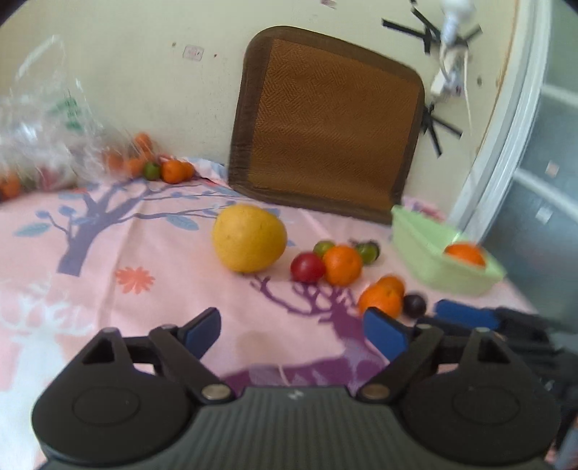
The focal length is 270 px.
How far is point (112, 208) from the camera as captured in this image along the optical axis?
0.827 ft

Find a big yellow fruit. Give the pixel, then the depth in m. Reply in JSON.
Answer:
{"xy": [248, 238], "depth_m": 0.206}

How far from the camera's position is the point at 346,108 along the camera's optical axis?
0.46 metres

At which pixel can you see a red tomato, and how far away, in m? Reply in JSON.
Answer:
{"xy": [307, 268], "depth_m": 0.242}

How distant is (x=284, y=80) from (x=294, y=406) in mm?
481

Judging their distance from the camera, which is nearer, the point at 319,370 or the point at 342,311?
the point at 319,370

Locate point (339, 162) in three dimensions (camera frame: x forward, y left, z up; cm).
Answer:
(51.2, -8.8, 17.1)

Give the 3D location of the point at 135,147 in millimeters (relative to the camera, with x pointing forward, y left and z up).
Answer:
(364, 263, 166)

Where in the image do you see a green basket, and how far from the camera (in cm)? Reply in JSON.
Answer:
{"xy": [426, 253], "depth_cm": 30.9}

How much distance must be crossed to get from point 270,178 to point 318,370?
1.271 feet

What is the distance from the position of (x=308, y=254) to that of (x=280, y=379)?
0.12 m

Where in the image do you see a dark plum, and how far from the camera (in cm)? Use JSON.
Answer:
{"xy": [414, 304], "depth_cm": 24.4}

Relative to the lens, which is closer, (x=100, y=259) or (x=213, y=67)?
(x=100, y=259)

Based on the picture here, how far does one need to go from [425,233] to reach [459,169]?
355 mm

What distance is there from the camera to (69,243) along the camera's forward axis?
18.0cm

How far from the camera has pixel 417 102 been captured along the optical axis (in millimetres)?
479

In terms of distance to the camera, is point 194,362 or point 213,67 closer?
point 194,362

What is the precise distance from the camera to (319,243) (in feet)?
0.94

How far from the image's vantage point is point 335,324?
8.45 inches

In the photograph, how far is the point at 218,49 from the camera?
13.86 inches

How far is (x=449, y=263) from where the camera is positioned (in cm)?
28.9
